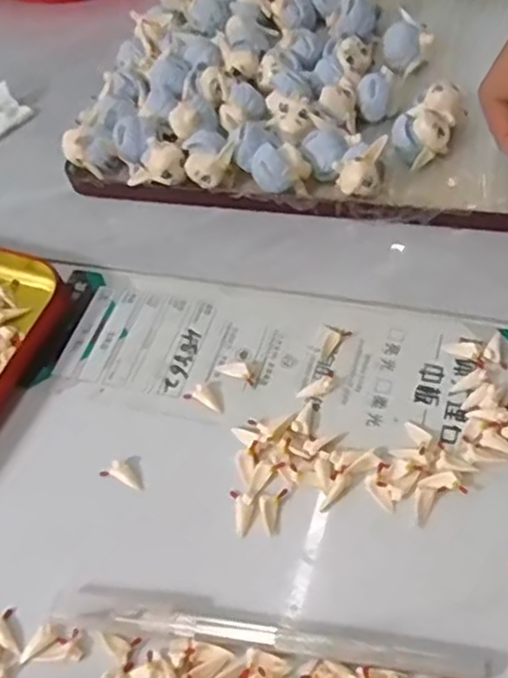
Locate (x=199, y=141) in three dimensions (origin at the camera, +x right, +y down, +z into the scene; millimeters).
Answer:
(-25, -95, 353)

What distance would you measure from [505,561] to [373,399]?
8.4 centimetres

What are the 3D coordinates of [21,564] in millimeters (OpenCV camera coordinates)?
(-87, 85, 269)

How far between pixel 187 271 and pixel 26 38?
25.2cm

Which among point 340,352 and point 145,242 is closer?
point 340,352

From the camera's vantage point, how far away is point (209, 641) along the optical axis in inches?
9.17

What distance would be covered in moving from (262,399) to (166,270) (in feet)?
0.301

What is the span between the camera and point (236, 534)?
0.856ft

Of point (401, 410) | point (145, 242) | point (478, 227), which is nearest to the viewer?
point (401, 410)

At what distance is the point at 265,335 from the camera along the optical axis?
313 mm

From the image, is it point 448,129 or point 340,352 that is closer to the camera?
point 340,352

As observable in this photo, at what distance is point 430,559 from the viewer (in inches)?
9.38

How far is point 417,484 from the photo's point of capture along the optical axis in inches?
10.01

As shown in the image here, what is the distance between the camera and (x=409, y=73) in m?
0.395

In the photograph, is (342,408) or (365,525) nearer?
(365,525)

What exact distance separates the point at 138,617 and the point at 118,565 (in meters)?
0.026

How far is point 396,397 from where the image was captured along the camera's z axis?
0.283 m

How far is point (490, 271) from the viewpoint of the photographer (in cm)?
31.4

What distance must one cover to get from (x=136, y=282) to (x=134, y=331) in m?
0.029

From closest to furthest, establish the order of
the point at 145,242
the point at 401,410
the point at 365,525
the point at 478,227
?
the point at 365,525
the point at 401,410
the point at 478,227
the point at 145,242

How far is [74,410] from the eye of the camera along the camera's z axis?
0.308 metres

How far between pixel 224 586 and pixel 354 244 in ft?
0.555

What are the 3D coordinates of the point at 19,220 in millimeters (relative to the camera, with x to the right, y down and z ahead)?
(-122, -61, 391)
